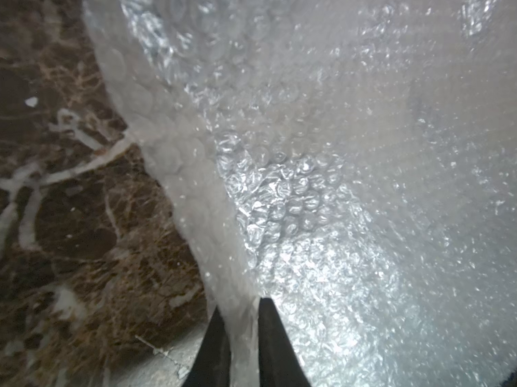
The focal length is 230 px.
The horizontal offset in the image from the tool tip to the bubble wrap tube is 0.05 m to the right.
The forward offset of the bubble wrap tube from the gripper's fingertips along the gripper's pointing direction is 0.06 m.
